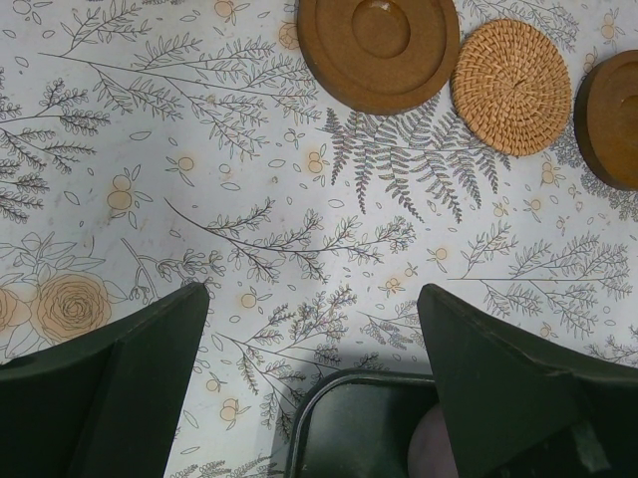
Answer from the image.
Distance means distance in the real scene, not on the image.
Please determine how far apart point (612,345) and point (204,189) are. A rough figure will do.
33 cm
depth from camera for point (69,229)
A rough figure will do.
21 cm
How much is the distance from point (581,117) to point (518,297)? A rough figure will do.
15 cm
